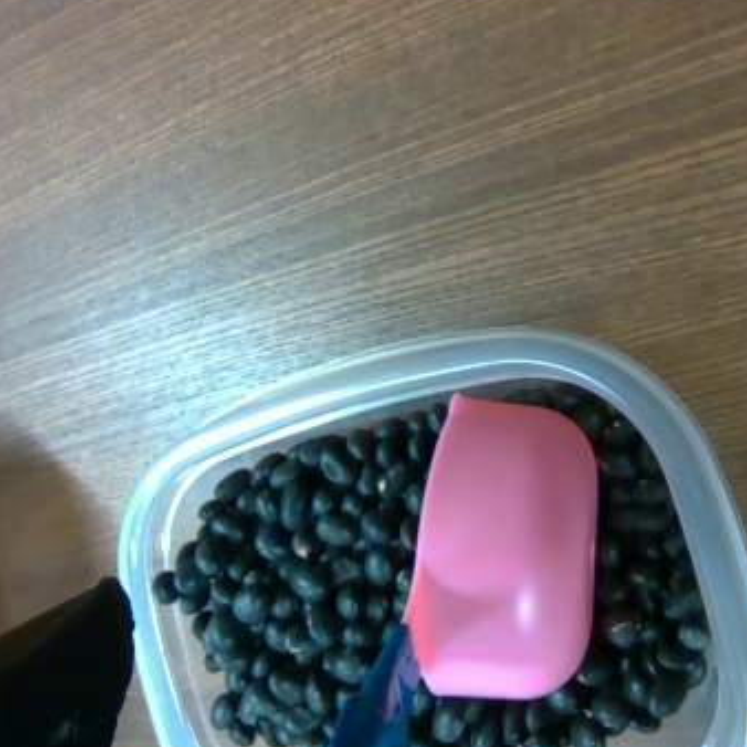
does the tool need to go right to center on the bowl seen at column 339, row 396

no

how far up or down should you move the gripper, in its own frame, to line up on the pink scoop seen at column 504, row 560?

It's 3.4cm down in the gripper's frame.

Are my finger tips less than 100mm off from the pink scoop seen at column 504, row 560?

yes

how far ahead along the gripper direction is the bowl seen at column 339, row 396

Still 8.8cm.

